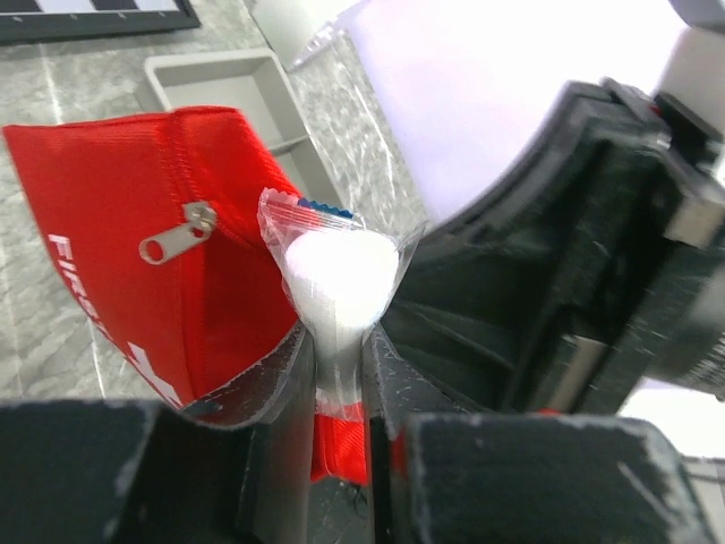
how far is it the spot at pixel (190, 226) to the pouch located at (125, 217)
3.0 centimetres
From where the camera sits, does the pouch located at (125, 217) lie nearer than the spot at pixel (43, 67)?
yep
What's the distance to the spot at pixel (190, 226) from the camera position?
14.2 centimetres
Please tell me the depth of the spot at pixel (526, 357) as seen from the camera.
13.2 centimetres
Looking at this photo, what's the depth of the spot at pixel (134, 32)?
33.1 centimetres
